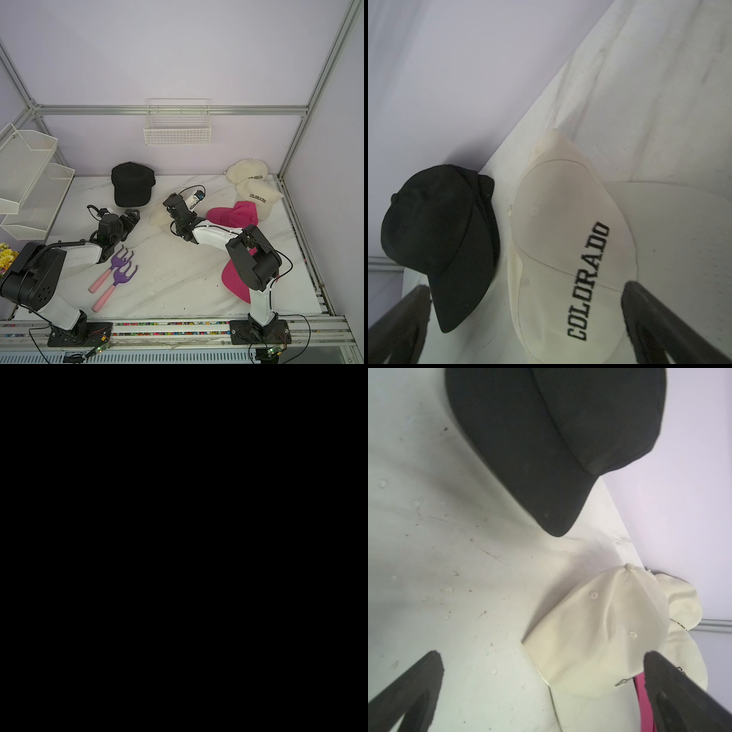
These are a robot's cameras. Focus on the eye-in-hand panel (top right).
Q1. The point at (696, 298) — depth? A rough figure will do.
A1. about 16 cm

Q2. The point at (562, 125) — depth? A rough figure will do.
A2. about 30 cm

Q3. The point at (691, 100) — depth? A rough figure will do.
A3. about 20 cm

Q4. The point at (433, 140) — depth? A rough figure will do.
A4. about 37 cm

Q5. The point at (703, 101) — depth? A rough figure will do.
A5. about 19 cm

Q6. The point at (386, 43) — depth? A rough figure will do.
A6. about 25 cm

